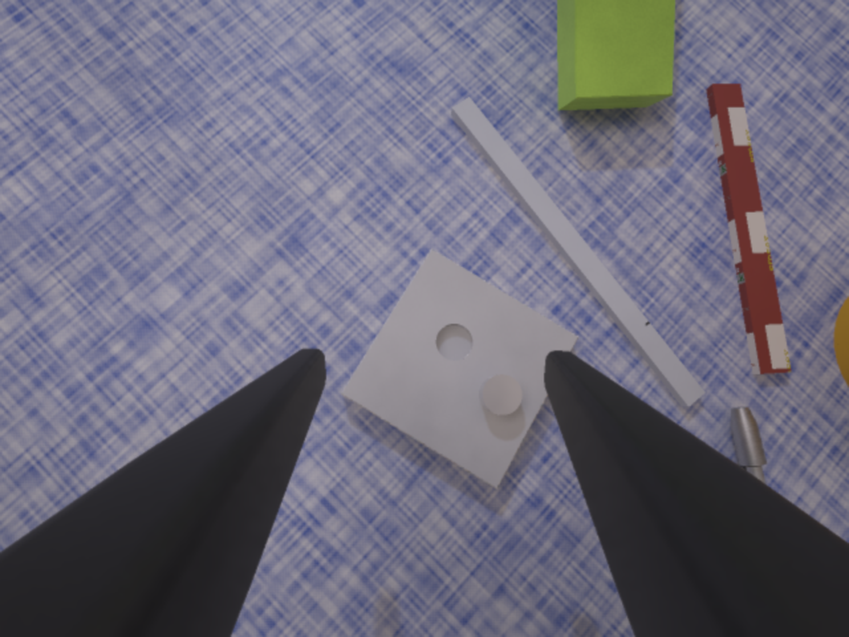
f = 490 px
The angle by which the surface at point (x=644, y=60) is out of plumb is 71 degrees.
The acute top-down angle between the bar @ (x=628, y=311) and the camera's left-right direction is 53 degrees.
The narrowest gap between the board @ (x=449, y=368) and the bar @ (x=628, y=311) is 0.020 m.
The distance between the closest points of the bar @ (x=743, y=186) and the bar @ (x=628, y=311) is 0.026 m.
